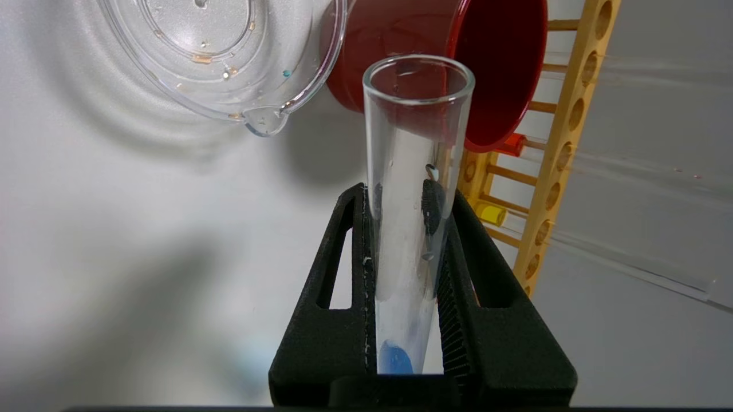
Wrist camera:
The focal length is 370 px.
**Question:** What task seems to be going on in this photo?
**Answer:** A gripper is holding a clear tube over a table, apparently to move it or pour from it.

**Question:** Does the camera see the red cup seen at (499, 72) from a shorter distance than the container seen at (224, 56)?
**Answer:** No

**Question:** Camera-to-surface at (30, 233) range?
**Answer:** ~0.137 m

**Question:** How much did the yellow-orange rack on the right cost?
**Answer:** Can't tell from the photo

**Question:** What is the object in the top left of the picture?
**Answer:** A clear container with a spout

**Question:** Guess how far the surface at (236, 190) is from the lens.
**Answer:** ~0.192 m

